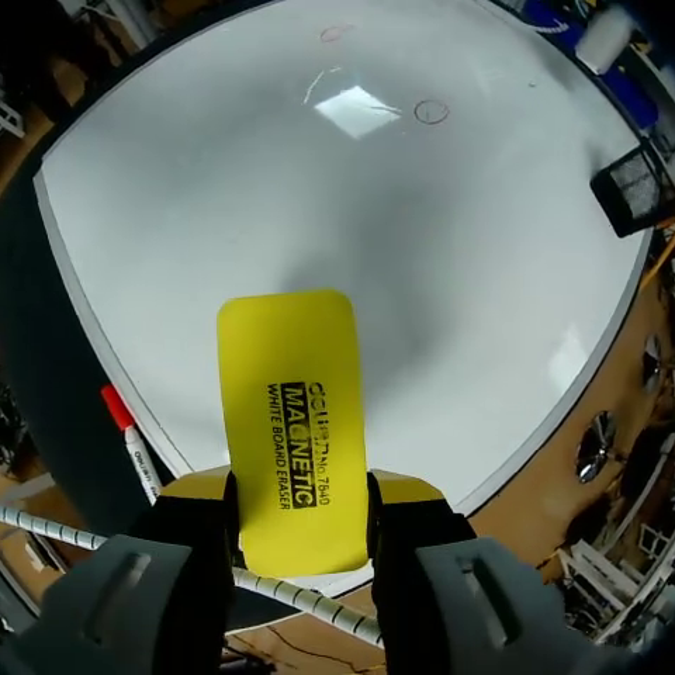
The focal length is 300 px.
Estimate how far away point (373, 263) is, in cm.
18.7
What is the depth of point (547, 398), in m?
0.18
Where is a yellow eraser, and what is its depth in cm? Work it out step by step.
Pixel: (290, 362)
Endpoints: (229, 440), (363, 428)
Span in the image = √((363 - 229)² + (440 - 428)²) = 135 px
Real span ≈ 4.6 cm
Depth = focal length × real span / span in the image = 300 × 4.6 / 135 = 10.2 cm
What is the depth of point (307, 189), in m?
0.19
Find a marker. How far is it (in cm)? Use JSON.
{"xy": [134, 442], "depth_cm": 19.5}
